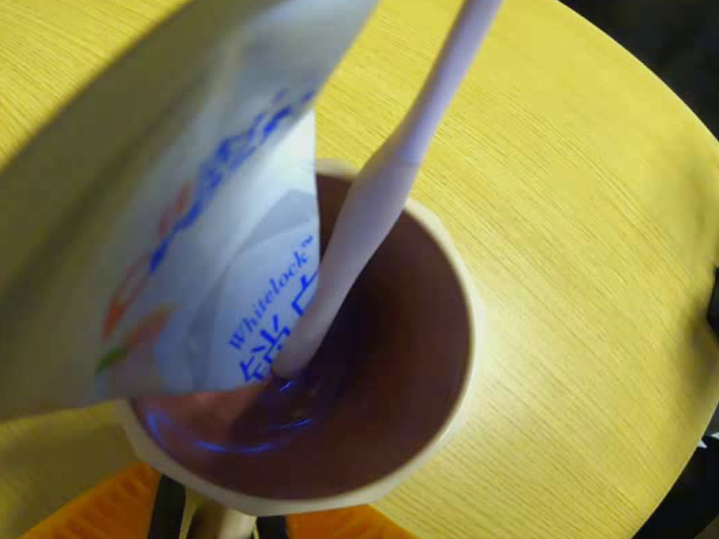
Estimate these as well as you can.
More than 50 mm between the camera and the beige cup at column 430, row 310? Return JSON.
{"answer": true}
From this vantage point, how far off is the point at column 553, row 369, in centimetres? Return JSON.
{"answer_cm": 20.8}
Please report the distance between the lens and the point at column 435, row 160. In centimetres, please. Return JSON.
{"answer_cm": 22.6}
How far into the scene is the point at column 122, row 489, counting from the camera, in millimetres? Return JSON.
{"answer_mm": 95}
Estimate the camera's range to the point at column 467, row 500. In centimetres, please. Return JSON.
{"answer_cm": 18.4}
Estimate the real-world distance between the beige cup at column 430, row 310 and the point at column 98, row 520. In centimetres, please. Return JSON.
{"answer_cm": 10.2}
